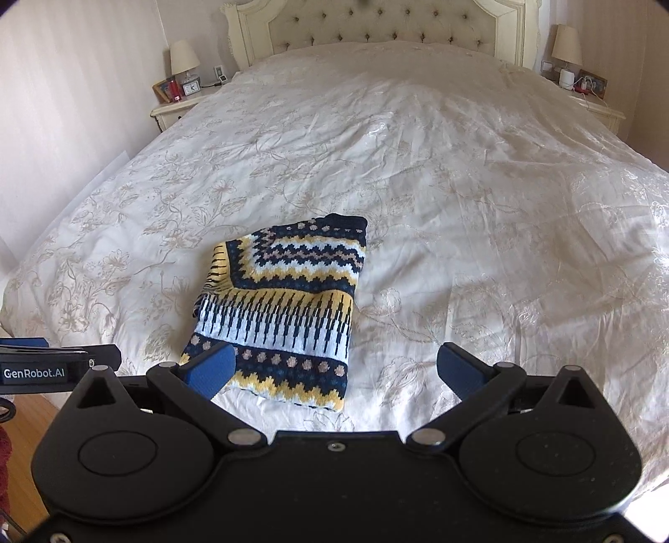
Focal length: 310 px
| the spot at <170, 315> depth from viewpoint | 398 mm |
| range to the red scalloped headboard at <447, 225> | not visible |
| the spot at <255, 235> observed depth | 457 mm |
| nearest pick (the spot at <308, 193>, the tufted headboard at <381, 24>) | the spot at <308, 193> |
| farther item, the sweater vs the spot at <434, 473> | the sweater |
